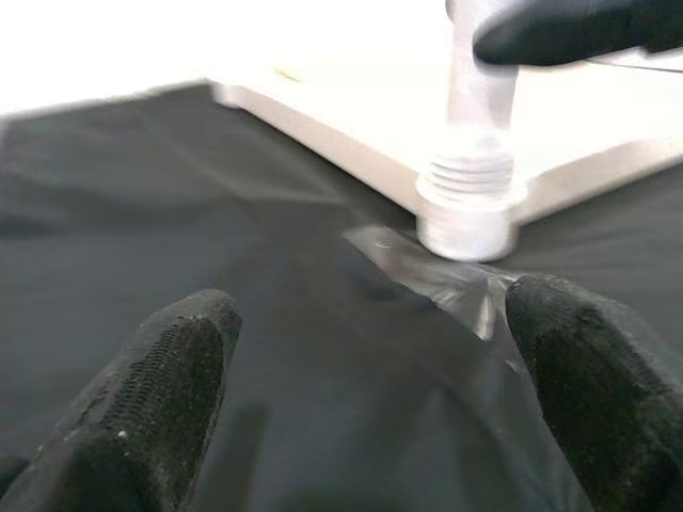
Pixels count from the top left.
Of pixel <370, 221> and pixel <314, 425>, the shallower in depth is pixel <314, 425>.
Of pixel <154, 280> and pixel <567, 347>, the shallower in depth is pixel <567, 347>.
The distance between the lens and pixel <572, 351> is 74 millimetres.
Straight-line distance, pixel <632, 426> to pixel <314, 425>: 113 millimetres.
